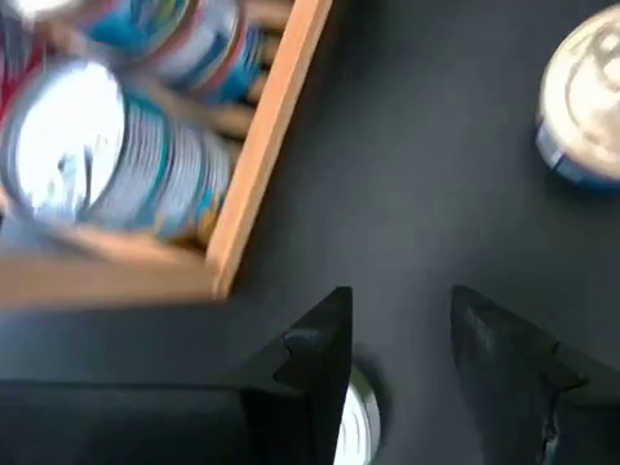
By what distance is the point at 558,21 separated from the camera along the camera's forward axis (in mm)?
238

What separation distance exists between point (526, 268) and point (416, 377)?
0.09 meters

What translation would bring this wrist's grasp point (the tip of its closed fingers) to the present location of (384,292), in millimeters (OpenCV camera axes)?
(24, 17, 148)

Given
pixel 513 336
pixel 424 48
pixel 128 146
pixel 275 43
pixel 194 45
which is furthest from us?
pixel 275 43

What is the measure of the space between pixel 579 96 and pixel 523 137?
5.2 cm

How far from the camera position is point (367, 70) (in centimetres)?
27.7

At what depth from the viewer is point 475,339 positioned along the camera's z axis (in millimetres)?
76

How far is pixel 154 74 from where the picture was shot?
0.804 feet

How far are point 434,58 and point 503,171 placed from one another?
8.6cm

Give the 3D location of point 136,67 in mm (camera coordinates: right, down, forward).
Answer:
(-93, -89, 237)

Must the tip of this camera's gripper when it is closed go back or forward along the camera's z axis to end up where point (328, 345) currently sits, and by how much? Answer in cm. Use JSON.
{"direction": "back", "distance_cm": 2.7}

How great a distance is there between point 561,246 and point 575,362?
191mm

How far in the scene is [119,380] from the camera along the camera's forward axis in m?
0.32

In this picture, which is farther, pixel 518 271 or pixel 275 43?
pixel 275 43

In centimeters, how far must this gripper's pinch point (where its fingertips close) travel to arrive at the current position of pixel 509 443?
4.8

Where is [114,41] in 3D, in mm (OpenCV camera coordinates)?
(-94, -92, 213)

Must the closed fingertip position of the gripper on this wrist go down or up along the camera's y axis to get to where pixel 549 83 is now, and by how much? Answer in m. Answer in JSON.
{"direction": "up", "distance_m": 0.093}

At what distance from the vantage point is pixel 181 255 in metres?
0.28

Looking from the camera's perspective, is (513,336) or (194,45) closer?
(513,336)

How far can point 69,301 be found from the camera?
18.0 centimetres

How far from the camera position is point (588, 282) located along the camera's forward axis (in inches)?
8.53

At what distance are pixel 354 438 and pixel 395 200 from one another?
0.458ft

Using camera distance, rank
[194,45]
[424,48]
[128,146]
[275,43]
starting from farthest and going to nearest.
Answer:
[275,43] → [424,48] → [194,45] → [128,146]

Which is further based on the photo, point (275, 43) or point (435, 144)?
point (275, 43)

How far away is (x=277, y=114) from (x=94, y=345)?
21.7 cm

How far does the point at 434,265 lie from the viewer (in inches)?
9.73

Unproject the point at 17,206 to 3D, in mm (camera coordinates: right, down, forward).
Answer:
(-146, -13, 226)
